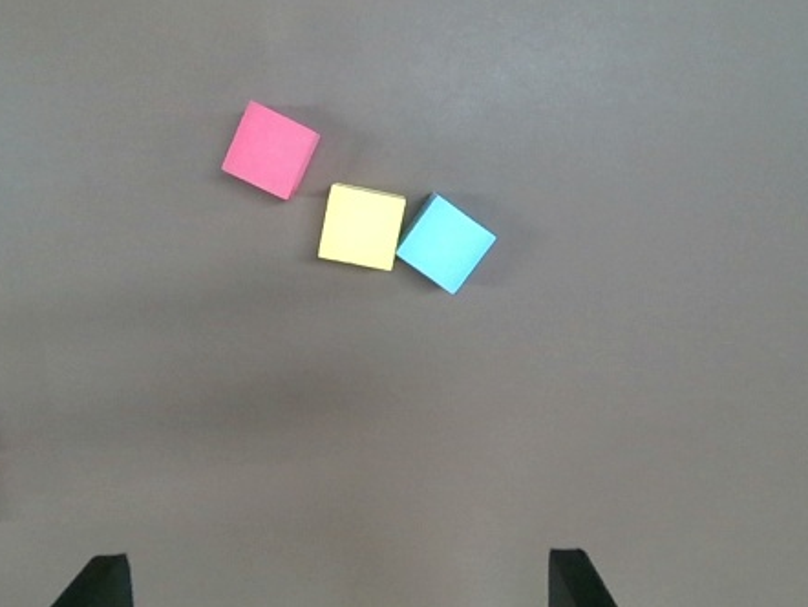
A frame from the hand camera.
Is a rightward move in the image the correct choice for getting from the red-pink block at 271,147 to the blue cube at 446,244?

yes

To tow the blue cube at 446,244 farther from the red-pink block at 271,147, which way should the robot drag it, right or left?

right

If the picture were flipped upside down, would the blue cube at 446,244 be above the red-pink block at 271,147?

yes

